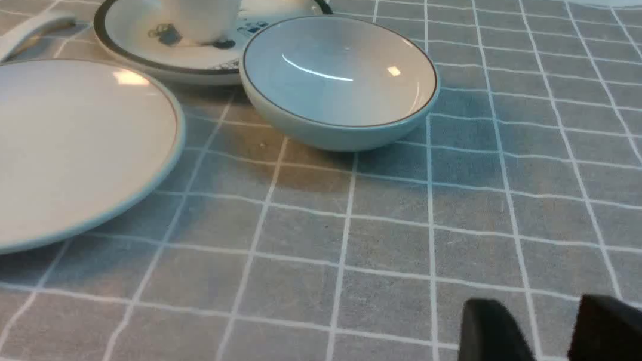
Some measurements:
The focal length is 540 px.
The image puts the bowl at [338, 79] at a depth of 39.5 cm.
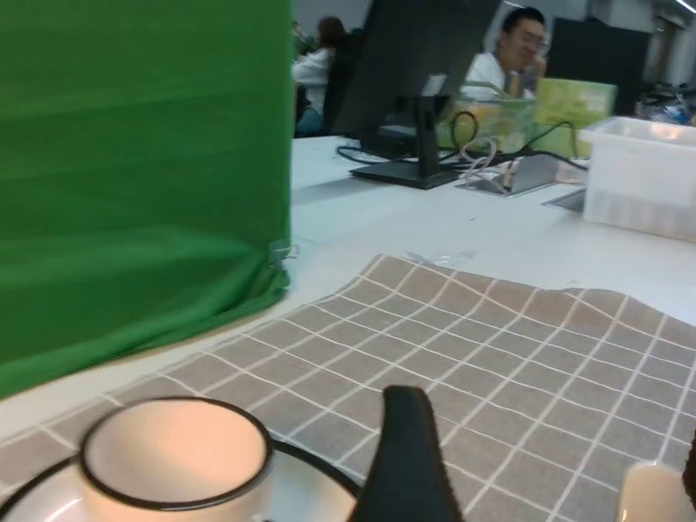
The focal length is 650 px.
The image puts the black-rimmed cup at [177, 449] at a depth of 27.4 cm.
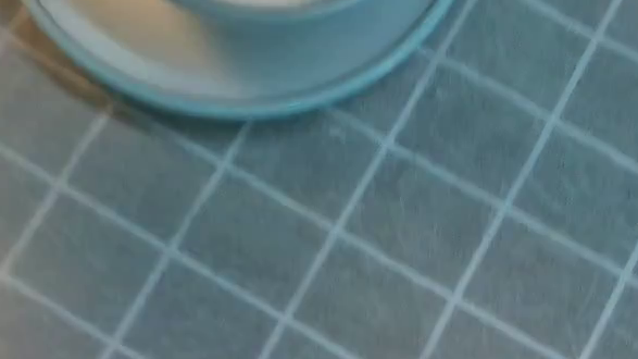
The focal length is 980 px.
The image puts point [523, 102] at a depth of 38.5 cm.
